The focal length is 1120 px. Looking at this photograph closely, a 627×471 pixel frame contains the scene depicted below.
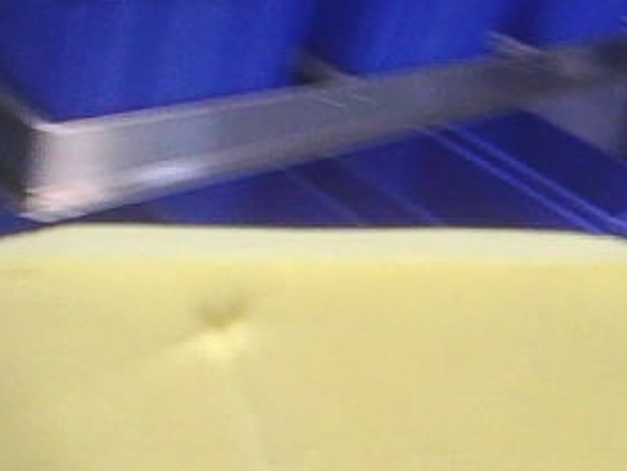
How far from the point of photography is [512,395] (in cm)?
8.1

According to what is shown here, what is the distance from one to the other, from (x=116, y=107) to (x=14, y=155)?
0.370 ft

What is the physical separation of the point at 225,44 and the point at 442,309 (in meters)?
1.173

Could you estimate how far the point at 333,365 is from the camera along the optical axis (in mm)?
81

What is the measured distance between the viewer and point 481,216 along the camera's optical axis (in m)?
2.228

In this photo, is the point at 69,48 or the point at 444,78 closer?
the point at 69,48

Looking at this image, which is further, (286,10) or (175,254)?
(286,10)

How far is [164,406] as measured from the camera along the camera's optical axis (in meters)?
0.080

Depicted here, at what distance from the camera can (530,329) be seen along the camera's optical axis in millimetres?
81

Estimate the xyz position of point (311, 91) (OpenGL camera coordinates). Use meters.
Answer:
(-0.003, 0.178, -1.379)

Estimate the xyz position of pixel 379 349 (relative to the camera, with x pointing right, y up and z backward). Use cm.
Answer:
(0.5, -0.8, -8.1)

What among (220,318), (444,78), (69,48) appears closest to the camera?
(220,318)

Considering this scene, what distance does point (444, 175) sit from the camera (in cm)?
208.4

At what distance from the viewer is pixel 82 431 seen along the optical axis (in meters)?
0.081

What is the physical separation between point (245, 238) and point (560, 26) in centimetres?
189.8

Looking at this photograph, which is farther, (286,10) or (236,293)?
(286,10)

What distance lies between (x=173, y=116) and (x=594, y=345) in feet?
3.736

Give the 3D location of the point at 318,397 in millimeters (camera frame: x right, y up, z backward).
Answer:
(0, -12, -81)

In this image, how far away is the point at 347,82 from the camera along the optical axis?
1.435 meters

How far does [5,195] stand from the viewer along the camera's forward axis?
1.004 metres

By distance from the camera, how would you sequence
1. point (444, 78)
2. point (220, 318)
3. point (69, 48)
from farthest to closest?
point (444, 78) → point (69, 48) → point (220, 318)
